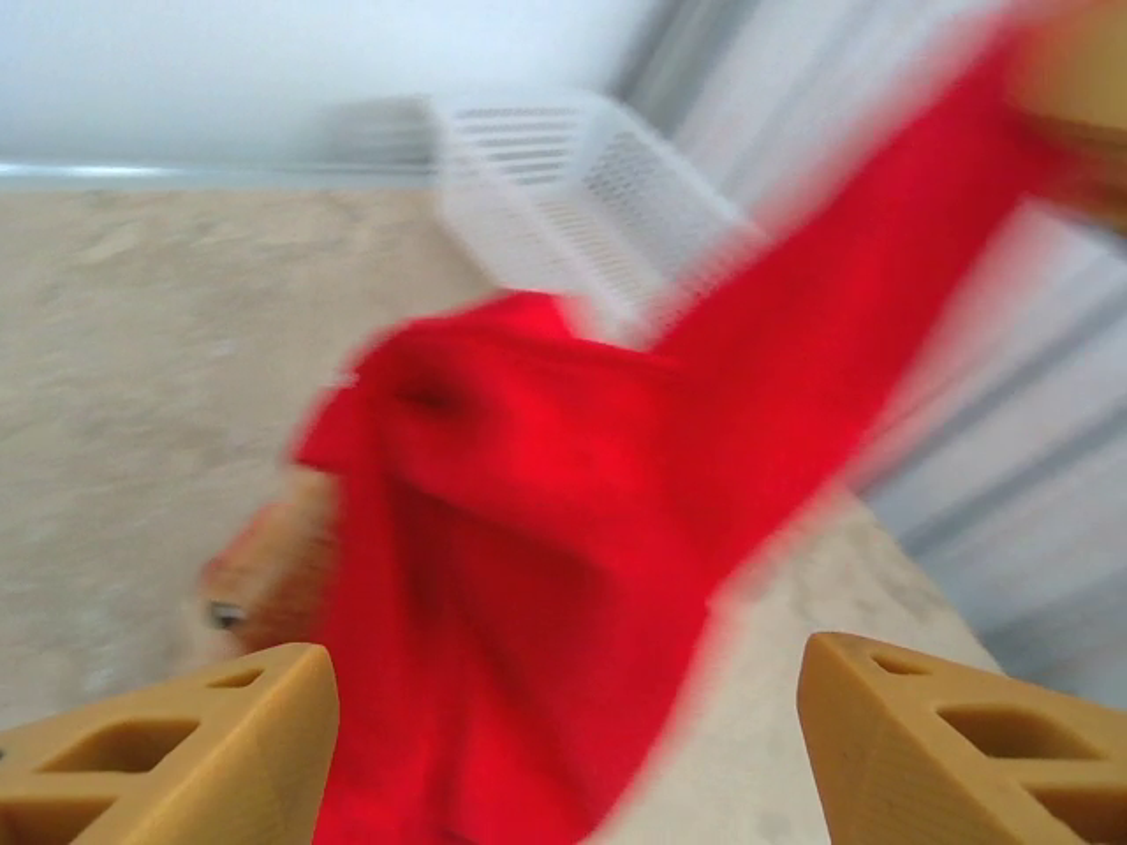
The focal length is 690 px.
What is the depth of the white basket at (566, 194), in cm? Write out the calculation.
Physical size: about 29.1 cm
Edges: (451, 96), (674, 294)
Apparent size = sqrt((674 - 451)^2 + (294 - 96)^2) = 298 px
Depth = focal length * physical size / apparent size = 690 * 29.1 / 298 = 67.4 cm
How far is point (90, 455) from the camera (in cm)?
36.2
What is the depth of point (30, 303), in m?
0.40
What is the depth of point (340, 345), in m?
0.49
